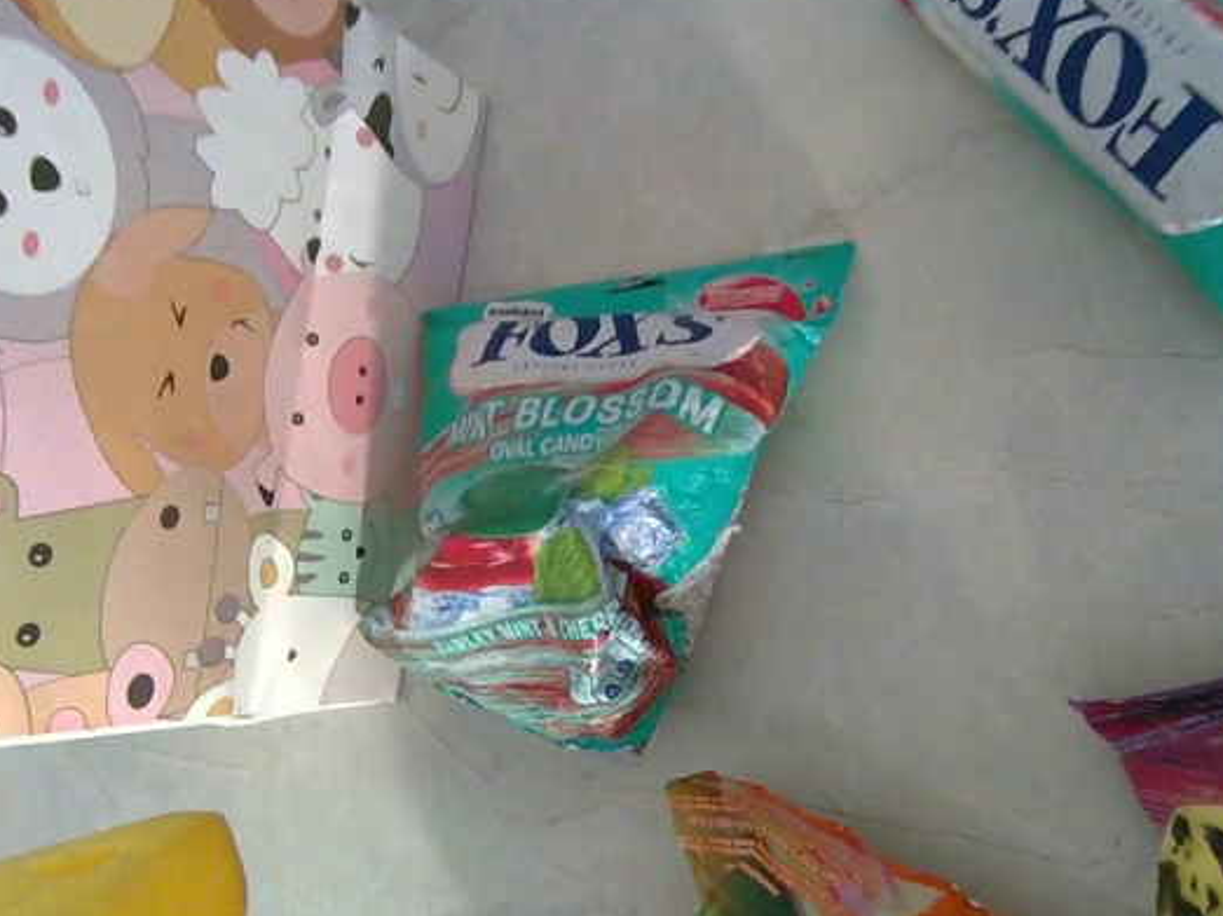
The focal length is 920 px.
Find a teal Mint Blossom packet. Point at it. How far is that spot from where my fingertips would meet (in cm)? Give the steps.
Where the fingertips would meet: pixel (697, 858), depth ≈ 9.3 cm
Teal Mint Blossom packet: pixel (589, 497), depth ≈ 20.7 cm
Ahead = object depth − fingertip depth = 20.7 − 9.3 = 11.4 cm
Right of the fingertips ≈ -2.2 cm
Down from the fingertips ≈ -3.8 cm
Total distance = √(ahead² + right² + down²) = √(11.4² + (-2.2)² + (-3.8)²) = 12.2 cm
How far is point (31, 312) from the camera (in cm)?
19.2
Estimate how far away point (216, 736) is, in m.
0.346
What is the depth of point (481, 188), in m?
0.314
